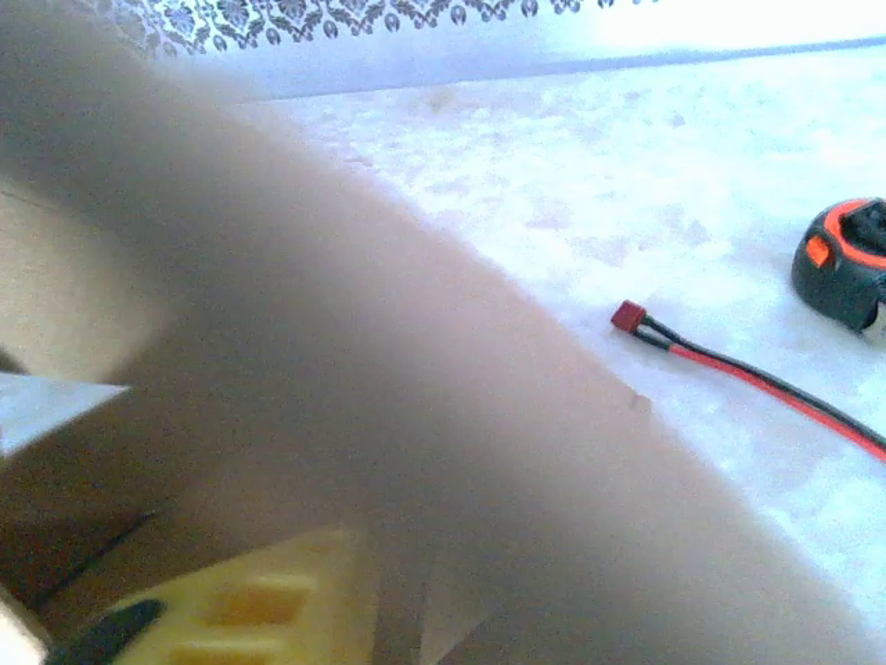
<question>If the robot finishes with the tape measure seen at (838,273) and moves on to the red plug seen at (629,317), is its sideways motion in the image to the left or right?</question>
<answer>Left.</answer>
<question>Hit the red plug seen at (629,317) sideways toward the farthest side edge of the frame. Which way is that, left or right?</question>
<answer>Left.</answer>
